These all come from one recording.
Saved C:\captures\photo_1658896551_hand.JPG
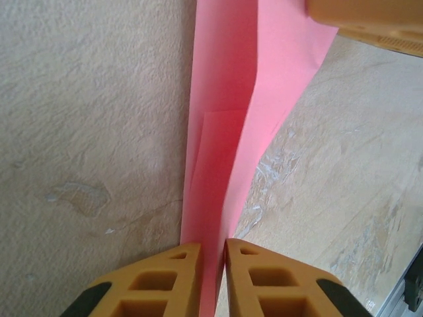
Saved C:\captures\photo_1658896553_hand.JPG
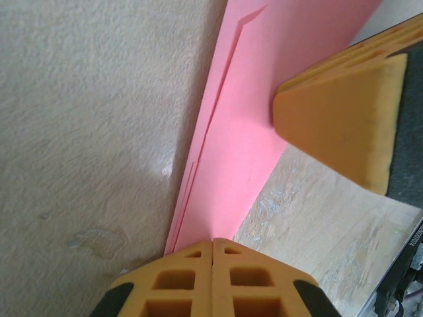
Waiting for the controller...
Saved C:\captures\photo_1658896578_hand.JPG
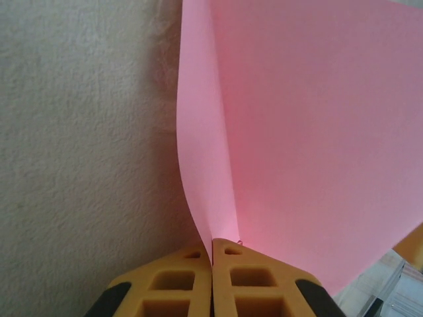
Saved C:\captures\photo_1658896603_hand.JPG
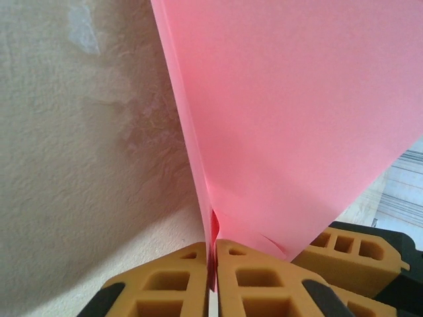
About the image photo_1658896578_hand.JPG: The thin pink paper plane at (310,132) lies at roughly 10.1cm from the camera.
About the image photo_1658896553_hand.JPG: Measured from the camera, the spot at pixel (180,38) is 6.6cm away.
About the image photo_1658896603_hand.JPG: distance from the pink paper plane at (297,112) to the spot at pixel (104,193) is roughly 7.1cm
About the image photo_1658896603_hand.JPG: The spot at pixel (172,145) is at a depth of 9.6cm.
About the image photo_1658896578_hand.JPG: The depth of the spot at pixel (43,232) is 6.2cm.
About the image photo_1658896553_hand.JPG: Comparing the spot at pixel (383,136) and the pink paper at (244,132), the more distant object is the pink paper at (244,132).
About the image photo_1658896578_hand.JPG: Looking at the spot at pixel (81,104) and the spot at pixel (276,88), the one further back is the spot at pixel (276,88).
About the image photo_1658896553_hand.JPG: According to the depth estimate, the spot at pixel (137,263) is 7.7cm from the camera.
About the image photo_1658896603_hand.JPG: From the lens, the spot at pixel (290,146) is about 9.6cm away.
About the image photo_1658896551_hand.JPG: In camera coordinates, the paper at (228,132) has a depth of 8.4cm.
